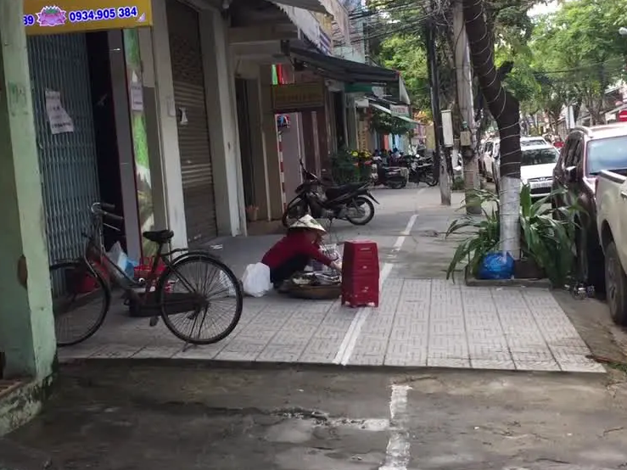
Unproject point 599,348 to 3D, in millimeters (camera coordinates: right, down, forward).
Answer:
(2280, 903, 7154)

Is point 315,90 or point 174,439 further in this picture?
point 315,90

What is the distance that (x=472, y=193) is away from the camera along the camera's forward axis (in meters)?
10.8

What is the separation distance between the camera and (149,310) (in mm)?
7045

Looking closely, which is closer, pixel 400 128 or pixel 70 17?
pixel 70 17

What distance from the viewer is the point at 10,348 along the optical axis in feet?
17.8

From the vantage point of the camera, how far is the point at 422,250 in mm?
13005

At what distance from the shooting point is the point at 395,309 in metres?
8.67

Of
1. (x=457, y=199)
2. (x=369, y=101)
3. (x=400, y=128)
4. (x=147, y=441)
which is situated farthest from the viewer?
(x=400, y=128)

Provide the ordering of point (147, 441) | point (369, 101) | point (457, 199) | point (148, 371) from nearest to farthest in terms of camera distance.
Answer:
point (147, 441) < point (148, 371) < point (457, 199) < point (369, 101)

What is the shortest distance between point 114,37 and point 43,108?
148cm

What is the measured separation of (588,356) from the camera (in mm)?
6775

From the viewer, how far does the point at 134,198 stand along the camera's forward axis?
9.88m

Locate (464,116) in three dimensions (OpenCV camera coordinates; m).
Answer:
(3.03, -2.37, 18.00)

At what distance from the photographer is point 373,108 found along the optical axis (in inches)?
1582

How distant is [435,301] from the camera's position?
905cm

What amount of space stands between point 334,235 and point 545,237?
17.8ft

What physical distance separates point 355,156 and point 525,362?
19.3 metres

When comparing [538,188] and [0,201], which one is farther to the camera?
[538,188]

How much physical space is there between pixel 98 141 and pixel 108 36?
1123 millimetres

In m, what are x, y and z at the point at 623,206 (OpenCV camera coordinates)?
(2.64, -0.24, 7.65)

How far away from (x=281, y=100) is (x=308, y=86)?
2.49 feet

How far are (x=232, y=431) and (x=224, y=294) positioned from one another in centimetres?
199
